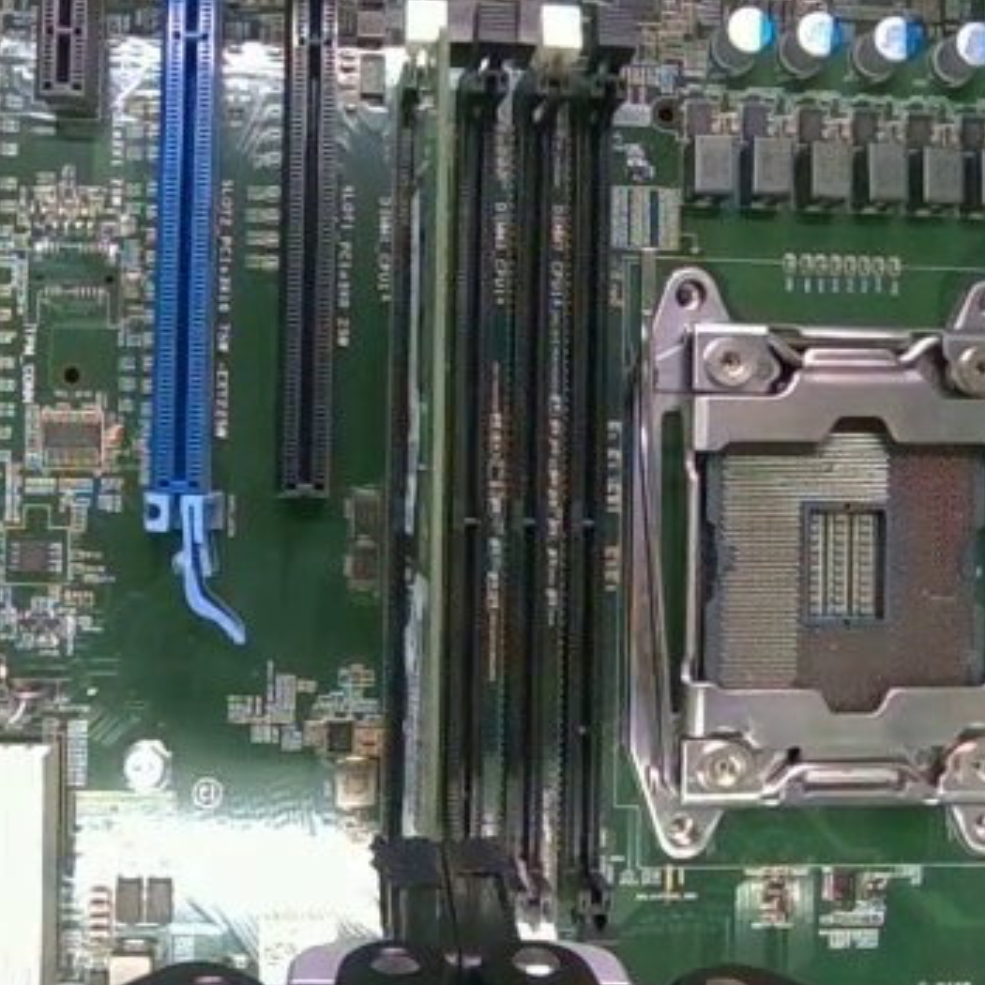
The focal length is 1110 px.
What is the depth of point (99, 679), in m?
0.191
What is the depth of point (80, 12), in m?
0.186
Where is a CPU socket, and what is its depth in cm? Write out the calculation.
Position in the image: (851, 631)
Opposite edges: (851, 331), (855, 804)
Span in pixels = sqrt((855 - 851)^2 + (804 - 331)^2) = 473 px
Physical span: about 8.4 cm
Depth = focal length * physical span / span in pixels = 1110 * 8.4 / 473 = 19.7 cm
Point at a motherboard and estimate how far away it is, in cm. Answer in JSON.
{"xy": [243, 336], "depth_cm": 19.4}
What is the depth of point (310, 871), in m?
0.192
